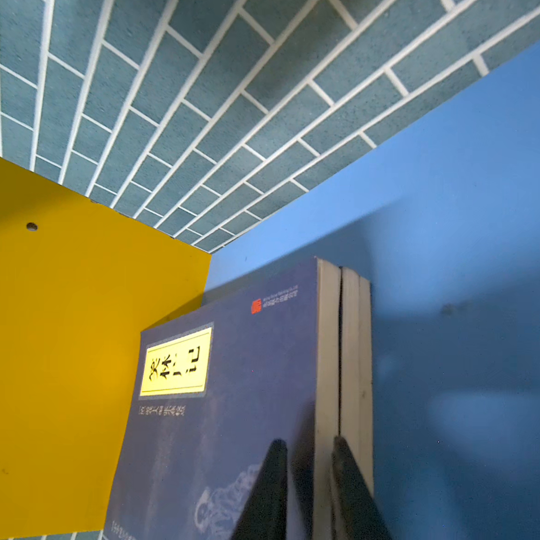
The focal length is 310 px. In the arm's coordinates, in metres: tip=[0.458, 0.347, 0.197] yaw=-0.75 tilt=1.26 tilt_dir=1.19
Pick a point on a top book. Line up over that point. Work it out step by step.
Top book: at (226, 393)
Going straight down, the gripper lands at: (312, 457)
Gap right in the image ≈ -0.051 m
Gap up in the image ≈ 0.029 m
Image right, in the arm's axes = (cos(yaw), sin(yaw)) = (cos(-0.75), sin(-0.75)) = (0.732, -0.682)
Image up, in the arm's axes = (-sin(yaw), cos(yaw)) = (0.682, 0.732)
Move = gap right × image right + gap up × image up = -0.051 × (0.732, -0.682) + 0.029 × (0.682, 0.732) = (-0.018, 0.056) m
New position = tip + move = (0.458, 0.347) + (-0.018, 0.056) = (0.440, 0.403) m
Length of the move = √((-0.018)² + 0.056²) = 0.059 m
Lined up to begin with (within 0.02 m)? 0.059 ≥ 0.02, so no
